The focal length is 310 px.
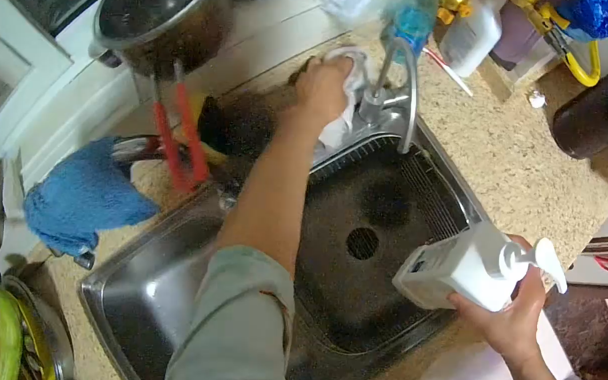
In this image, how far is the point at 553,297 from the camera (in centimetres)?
100.3

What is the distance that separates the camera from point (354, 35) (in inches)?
19.09

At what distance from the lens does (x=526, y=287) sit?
25.2cm

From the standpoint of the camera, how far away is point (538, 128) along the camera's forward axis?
1.532ft

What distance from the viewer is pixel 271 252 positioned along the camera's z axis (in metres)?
0.301

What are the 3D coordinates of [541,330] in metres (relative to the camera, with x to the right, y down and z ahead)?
(1.003, 0.657, 0.956)

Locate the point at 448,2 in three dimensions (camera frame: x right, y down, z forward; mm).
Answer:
(213, -294, 377)

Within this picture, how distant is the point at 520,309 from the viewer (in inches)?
9.72

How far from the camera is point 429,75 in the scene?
1.636ft

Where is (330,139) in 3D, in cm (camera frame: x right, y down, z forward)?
(4.4, -8.5, 51.7)

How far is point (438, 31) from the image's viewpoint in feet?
1.689

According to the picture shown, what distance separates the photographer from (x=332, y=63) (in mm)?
443

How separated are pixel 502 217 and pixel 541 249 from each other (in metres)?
0.287
